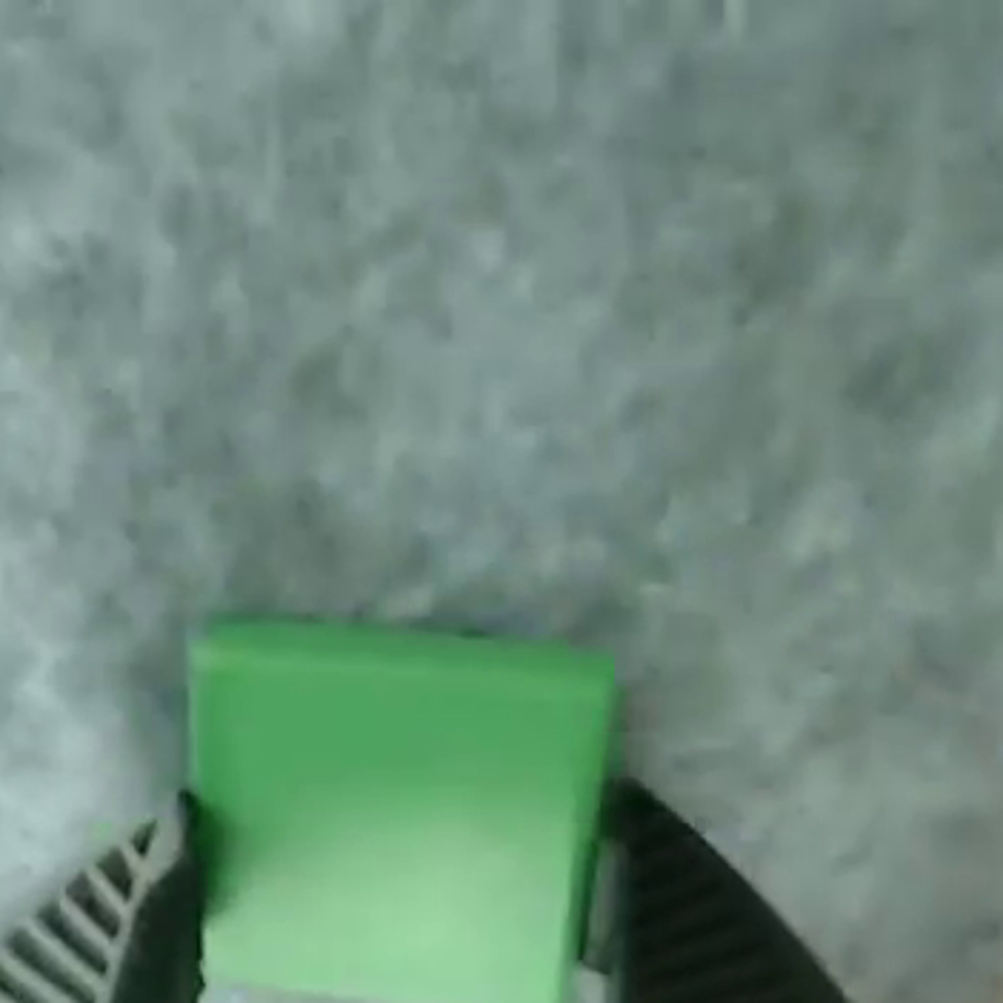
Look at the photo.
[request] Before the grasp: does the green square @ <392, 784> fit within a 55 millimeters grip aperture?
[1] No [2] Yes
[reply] [2] Yes
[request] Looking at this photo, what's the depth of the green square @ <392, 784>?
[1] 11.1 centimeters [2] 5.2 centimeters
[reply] [1] 11.1 centimeters
